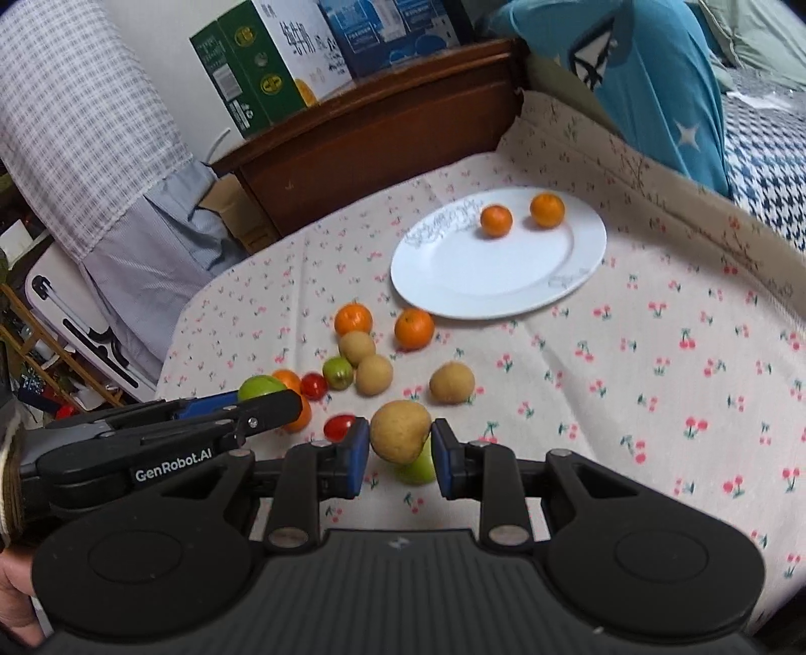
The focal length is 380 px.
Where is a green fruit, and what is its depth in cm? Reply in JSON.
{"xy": [337, 369], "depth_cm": 28.3}
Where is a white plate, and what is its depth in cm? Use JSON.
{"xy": [452, 271], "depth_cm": 33.6}
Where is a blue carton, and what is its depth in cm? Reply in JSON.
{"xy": [379, 35], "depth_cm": 54.0}
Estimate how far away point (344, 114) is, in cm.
45.0
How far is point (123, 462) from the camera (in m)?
0.095
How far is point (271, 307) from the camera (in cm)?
42.2
